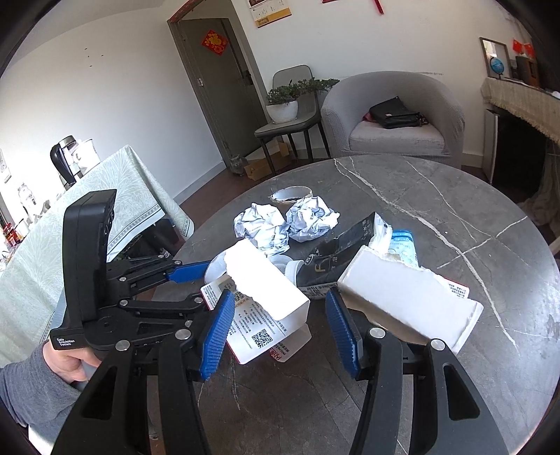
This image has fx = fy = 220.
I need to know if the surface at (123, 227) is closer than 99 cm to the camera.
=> Yes
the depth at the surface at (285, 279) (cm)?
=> About 12.6 cm
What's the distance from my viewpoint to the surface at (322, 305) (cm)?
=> About 16.2 cm
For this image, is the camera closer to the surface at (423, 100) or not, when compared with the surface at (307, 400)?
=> No
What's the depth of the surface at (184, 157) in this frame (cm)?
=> About 197.1 cm
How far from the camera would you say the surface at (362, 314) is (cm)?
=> About 8.8 cm
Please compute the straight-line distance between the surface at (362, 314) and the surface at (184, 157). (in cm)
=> About 230.8 cm
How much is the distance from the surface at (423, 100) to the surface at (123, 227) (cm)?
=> About 152.2 cm
